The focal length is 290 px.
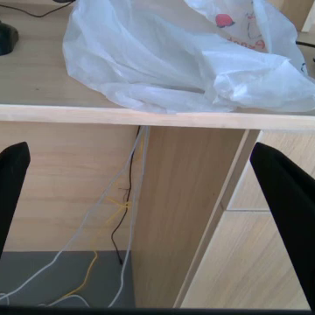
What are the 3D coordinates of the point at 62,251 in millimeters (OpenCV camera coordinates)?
(-396, 391, 1118)

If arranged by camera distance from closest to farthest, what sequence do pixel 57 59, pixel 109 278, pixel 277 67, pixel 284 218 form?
pixel 284 218 → pixel 277 67 → pixel 57 59 → pixel 109 278

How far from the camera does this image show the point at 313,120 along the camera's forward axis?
0.326m

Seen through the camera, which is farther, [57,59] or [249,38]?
[249,38]

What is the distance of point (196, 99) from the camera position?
11.38 inches

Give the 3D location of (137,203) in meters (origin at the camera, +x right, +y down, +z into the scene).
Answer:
(-0.076, 0.168, 1.022)

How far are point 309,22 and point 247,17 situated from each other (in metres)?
0.322

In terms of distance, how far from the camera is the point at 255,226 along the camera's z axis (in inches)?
17.91

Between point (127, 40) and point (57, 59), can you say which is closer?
point (127, 40)

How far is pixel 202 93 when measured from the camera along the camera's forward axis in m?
0.284

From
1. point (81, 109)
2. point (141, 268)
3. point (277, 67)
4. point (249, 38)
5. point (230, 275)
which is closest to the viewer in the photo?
point (277, 67)

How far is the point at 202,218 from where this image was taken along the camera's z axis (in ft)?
1.583

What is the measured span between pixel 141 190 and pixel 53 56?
25.29 inches

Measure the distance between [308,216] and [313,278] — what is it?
19 millimetres

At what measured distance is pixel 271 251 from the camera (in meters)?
0.503

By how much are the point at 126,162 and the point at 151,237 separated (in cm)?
25.1

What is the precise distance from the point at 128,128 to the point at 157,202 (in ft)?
0.779

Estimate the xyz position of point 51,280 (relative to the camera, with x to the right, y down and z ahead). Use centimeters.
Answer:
(-41.6, 48.1, 104.2)

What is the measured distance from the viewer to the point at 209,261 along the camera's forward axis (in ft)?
1.633

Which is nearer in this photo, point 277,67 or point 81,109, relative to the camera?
point 277,67

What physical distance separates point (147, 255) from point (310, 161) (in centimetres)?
62.7

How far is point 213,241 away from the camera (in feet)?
1.527

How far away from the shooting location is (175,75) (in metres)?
0.276
